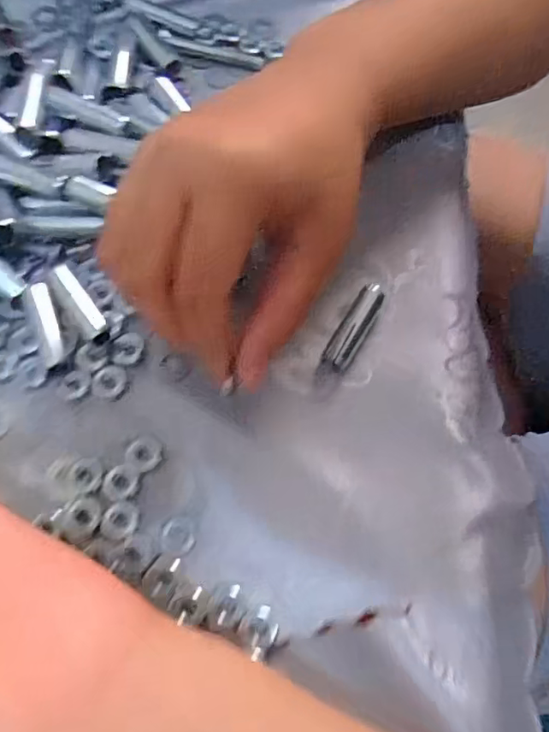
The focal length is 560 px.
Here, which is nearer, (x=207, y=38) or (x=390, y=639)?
(x=390, y=639)

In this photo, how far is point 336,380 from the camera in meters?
0.24

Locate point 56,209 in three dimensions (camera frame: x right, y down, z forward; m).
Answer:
(-0.098, -0.070, 0.249)

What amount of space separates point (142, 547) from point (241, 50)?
26.0cm

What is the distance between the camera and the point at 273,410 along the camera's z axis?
0.763 ft

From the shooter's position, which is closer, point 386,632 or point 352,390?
point 386,632

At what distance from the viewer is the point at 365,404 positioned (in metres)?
0.23

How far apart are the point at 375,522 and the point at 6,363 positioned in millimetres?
165

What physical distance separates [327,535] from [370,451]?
3.8cm

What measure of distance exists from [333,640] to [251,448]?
0.08 m

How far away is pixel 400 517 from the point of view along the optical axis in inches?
8.53

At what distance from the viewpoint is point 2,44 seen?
0.945ft

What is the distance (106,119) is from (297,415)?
159mm

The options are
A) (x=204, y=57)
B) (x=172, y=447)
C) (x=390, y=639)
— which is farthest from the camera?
(x=204, y=57)

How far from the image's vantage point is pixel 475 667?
0.20 meters

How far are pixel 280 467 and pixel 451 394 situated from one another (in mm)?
79

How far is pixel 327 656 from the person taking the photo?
197mm

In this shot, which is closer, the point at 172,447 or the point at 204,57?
the point at 172,447

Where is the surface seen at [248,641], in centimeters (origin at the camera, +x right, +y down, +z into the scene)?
(-0.9, 9.7, 19.6)

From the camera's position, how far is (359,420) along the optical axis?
23.2cm

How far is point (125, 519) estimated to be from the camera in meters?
0.21

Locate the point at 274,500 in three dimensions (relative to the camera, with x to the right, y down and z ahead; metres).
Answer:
(0.000, 0.053, 0.221)

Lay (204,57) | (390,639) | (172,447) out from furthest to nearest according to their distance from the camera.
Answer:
1. (204,57)
2. (172,447)
3. (390,639)
